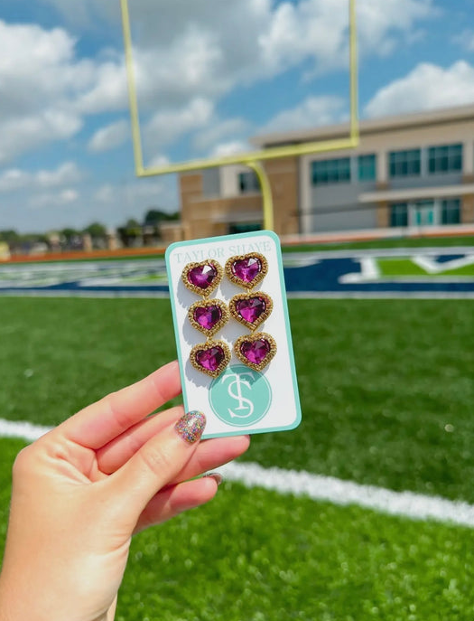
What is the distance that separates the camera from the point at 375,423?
2.72 metres

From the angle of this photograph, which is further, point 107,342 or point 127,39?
point 127,39

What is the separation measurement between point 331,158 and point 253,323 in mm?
29833

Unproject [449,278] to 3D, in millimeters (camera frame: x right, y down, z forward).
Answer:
(3702, -552, 7982)

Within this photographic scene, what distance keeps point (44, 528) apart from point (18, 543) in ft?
0.18

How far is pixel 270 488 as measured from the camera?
6.97ft

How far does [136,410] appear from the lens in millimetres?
1080

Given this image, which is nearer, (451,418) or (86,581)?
(86,581)

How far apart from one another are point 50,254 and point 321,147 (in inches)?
1173

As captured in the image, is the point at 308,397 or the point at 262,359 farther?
the point at 308,397

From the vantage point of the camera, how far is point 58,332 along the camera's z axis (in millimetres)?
5805

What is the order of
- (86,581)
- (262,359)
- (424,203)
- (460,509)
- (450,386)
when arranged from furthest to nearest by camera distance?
(424,203) > (450,386) > (460,509) > (262,359) > (86,581)

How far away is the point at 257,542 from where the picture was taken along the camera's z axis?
5.79 feet

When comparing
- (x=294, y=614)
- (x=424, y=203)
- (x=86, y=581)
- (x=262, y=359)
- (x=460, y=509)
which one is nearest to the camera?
(x=86, y=581)

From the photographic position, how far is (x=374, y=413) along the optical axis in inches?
112

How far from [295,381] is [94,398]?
265 centimetres

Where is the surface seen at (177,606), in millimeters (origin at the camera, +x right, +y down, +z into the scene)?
(-195, 968, 1503)

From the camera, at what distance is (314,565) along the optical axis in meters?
1.64

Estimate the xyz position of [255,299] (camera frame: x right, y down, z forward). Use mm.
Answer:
(42, -25, 1068)

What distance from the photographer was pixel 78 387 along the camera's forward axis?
12.0 ft

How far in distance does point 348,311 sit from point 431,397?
2.90 m

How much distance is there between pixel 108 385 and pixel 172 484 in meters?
2.70

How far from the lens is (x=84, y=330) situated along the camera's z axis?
19.0 feet
